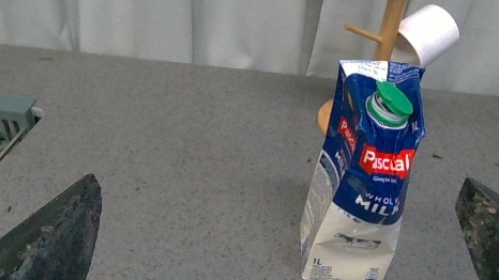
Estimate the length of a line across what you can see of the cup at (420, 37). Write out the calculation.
Real size: about 6.1 cm
Edges: (406, 18), (436, 57)
Apparent size = sqrt((436 - 406)^2 + (57 - 18)^2) = 49 px
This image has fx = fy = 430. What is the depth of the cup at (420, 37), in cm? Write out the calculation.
Distance = focal length * real size / apparent size = 430 * 6.1 / 49 = 53.5 cm
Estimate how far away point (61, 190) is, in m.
0.475
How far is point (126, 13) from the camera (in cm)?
70.4
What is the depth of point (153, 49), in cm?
73.5
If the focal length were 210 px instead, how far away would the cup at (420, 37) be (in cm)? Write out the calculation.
Distance = focal length * real size / apparent size = 210 * 6.1 / 49 = 26.1 cm
